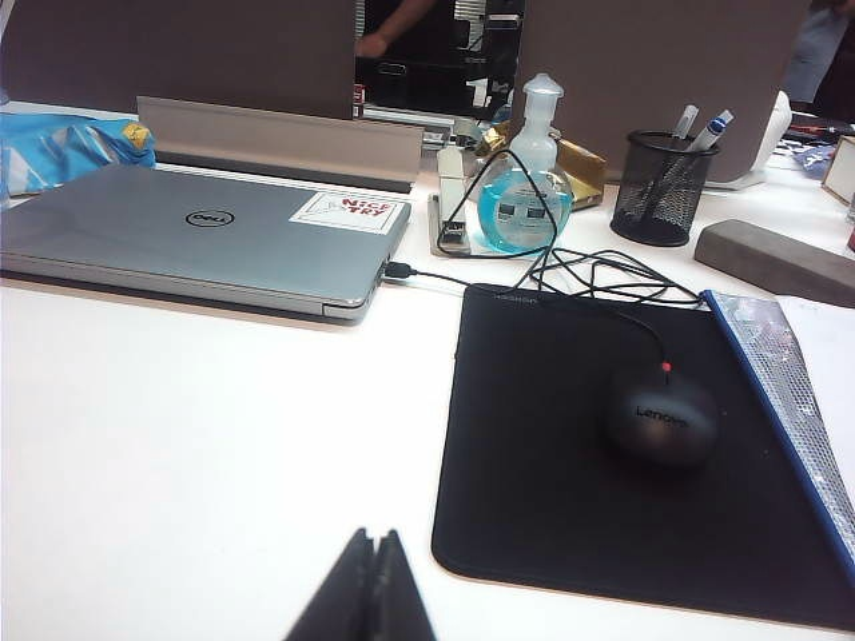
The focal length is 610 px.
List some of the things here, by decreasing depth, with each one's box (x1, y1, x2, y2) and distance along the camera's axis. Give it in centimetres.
blue plastic packet: [794, 146, 836, 180], 102.5 cm
gold box: [476, 122, 607, 211], 71.9 cm
blue plastic packet: [0, 114, 155, 196], 63.3 cm
black mesh pen holder: [611, 131, 719, 247], 62.7 cm
clear blue soap bottle: [478, 73, 573, 252], 56.7 cm
gray whiteboard eraser: [695, 219, 855, 307], 55.7 cm
silver Dell laptop: [0, 166, 410, 319], 50.5 cm
blue plastic folder: [704, 291, 855, 586], 45.3 cm
black computer mouse: [604, 363, 719, 467], 33.3 cm
black mouse pad: [432, 288, 855, 630], 31.1 cm

